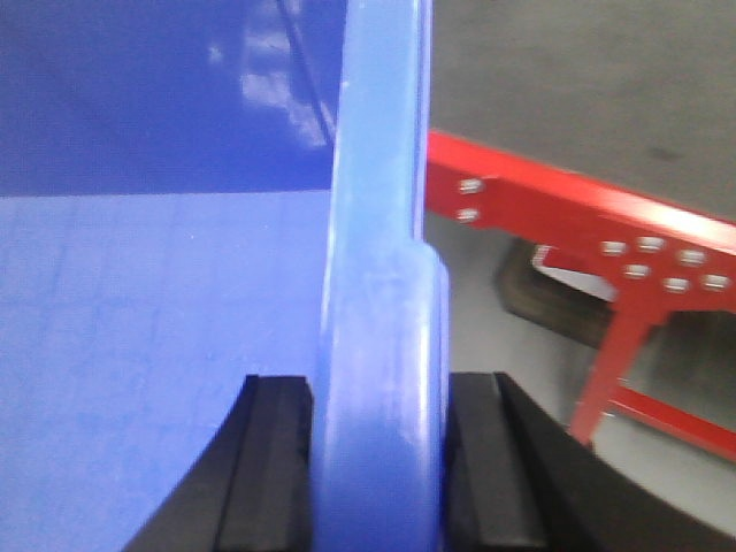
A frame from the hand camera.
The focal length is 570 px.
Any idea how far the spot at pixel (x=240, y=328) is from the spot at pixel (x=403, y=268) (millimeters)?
Straight line: 203 millimeters.
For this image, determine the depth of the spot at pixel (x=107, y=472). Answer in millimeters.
Roughly 266 millimeters from the viewpoint.
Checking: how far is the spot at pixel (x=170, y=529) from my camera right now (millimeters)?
Roughly 70 millimeters from the viewpoint.
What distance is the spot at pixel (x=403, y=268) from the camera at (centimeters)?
9.5 centimeters, roughly.
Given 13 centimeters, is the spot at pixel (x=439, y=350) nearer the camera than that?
Yep.
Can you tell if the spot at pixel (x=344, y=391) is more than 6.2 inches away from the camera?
Nope.
